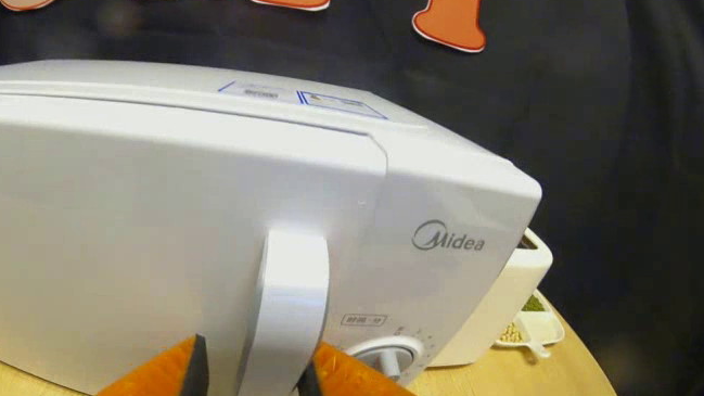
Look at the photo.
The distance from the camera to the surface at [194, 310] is 4.8 inches.
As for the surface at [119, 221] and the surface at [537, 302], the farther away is the surface at [537, 302].
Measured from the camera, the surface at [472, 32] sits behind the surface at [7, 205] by 18.4 inches.
